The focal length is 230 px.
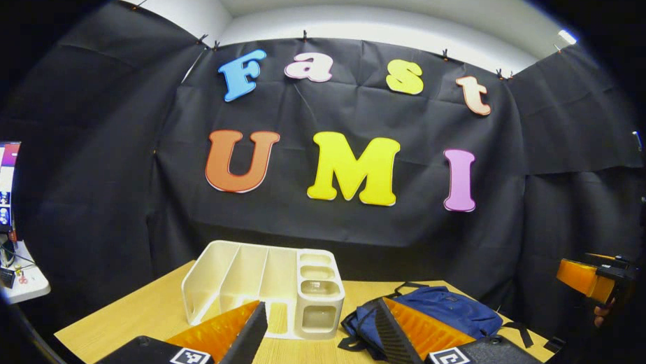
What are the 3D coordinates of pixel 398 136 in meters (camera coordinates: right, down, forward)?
(0.296, -0.214, 0.831)

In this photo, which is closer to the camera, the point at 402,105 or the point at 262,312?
the point at 262,312

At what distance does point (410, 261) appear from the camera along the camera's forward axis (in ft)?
2.503

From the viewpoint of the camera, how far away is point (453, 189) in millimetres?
759

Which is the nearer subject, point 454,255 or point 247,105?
point 454,255

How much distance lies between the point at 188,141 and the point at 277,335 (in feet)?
2.826

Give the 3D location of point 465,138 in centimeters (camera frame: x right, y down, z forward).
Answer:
(59.2, -23.1, 77.9)

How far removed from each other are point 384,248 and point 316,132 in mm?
568

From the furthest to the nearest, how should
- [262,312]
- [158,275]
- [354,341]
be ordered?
[158,275]
[354,341]
[262,312]

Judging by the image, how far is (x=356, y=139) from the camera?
83.2 centimetres

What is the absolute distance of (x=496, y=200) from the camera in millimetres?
685

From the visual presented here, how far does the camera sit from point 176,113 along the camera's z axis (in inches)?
31.55

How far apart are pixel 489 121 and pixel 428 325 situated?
1.038 m

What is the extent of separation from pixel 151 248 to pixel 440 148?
131.7 centimetres

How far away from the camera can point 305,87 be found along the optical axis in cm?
88.0

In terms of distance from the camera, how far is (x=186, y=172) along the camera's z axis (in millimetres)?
781

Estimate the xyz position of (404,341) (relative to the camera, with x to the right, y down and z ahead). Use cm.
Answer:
(4.0, 8.5, 7.4)

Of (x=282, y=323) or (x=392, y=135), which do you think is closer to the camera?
(x=282, y=323)

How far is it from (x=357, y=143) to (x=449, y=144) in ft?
1.265

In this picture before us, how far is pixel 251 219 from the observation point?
30.70 inches

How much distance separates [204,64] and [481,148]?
1.367 meters

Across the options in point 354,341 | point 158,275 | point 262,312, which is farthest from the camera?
point 158,275

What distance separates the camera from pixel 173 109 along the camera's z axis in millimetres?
799
